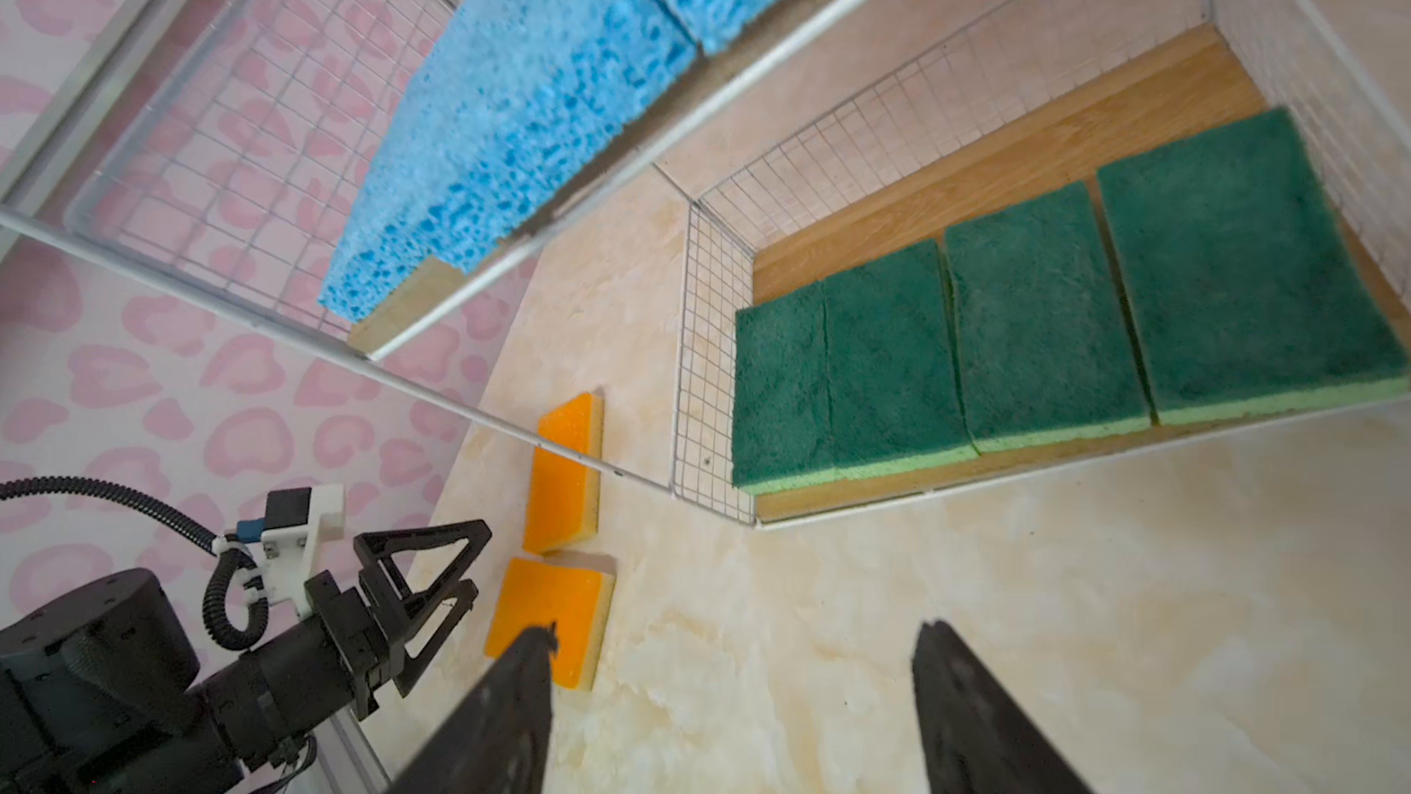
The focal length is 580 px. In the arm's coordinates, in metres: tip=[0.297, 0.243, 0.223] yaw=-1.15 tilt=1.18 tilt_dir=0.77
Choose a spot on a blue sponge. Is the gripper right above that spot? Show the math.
Blue sponge: at (559, 50)
Going straight down, the gripper lands at: (1061, 701)
Offset right in the image ~ 0.008 m (as if seen from straight overhead; perspective puts the point's pixel left of the landing spot)
Offset up in the image ~ 0.084 m
Image right, in the arm's axes = (cos(yaw), sin(yaw)) = (cos(-1.15), sin(-1.15)) = (0.408, -0.913)
Image up, in the arm's axes = (-sin(yaw), cos(yaw)) = (0.913, 0.408)
Move = offset right * image right + offset up * image up = 0.008 * (0.408, -0.913) + 0.084 * (0.913, 0.408) = (0.080, 0.027) m
New position = tip + move = (0.297, 0.243) + (0.080, 0.027) = (0.377, 0.270) m
Length of the move = sqrt(0.080**2 + 0.027**2) = 0.084 m
Lined up (within 0.02 m)? 0.084 >= 0.02, so no
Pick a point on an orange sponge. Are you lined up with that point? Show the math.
Orange sponge: at (548, 595)
Going straight down, the gripper lands at: (1061, 701)
Offset right in the image ~ -0.335 m
Offset up in the image ~ 0.074 m
Image right, in the arm's axes = (cos(yaw), sin(yaw)) = (cos(-1.15), sin(-1.15)) = (0.408, -0.913)
Image up, in the arm's axes = (-sin(yaw), cos(yaw)) = (0.913, 0.408)
Move = offset right * image right + offset up * image up = -0.335 * (0.408, -0.913) + 0.074 * (0.913, 0.408) = (-0.069, 0.336) m
New position = tip + move = (0.297, 0.243) + (-0.069, 0.336) = (0.228, 0.579) m
Length of the move = sqrt((-0.069)**2 + 0.336**2) = 0.343 m
Lined up (within 0.02 m)? 0.343 >= 0.02, so no
